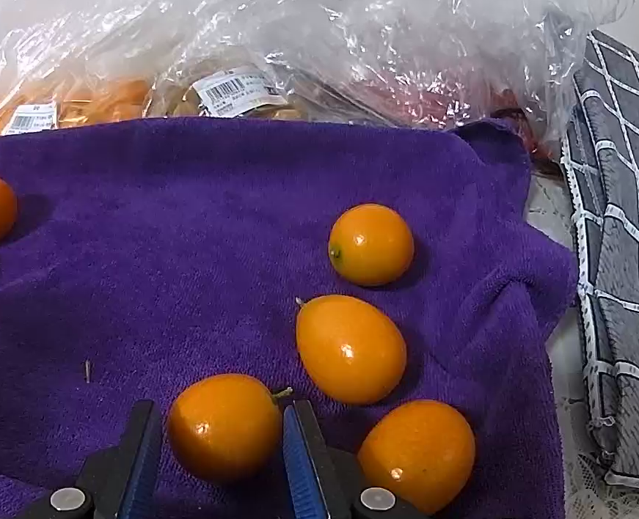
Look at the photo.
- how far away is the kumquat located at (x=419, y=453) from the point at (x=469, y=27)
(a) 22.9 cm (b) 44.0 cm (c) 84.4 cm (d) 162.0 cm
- (a) 22.9 cm
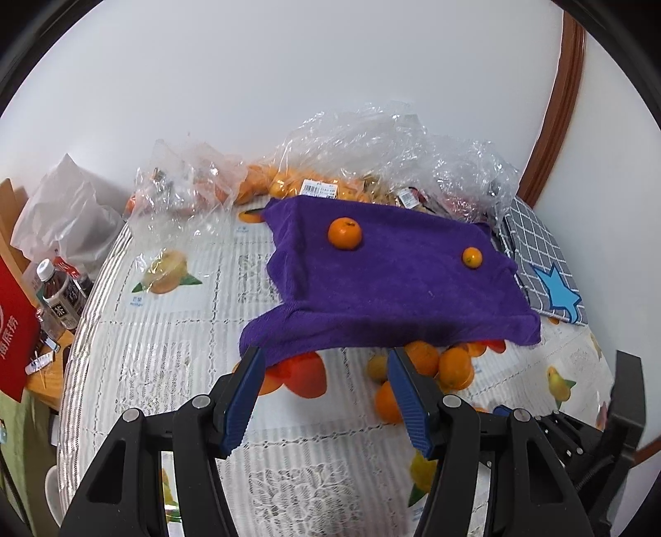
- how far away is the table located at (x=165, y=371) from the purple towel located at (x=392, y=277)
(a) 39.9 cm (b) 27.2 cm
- (b) 27.2 cm
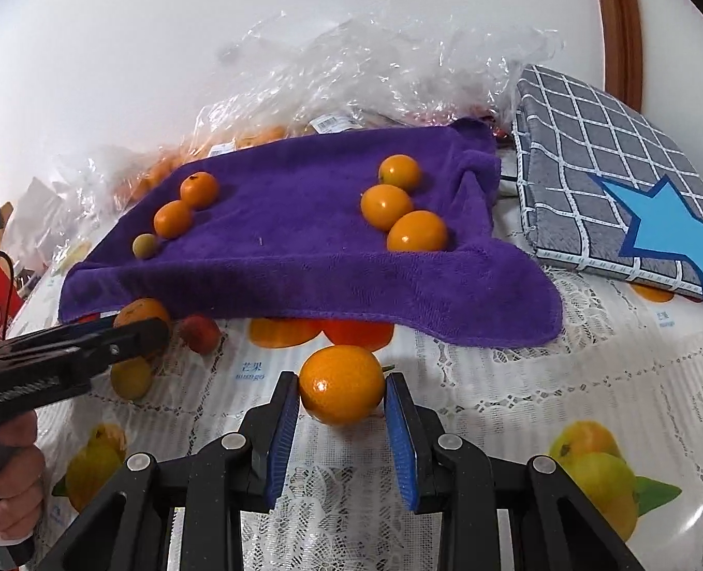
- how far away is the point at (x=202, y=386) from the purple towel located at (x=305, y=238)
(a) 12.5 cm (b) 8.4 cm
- (a) 12.5 cm
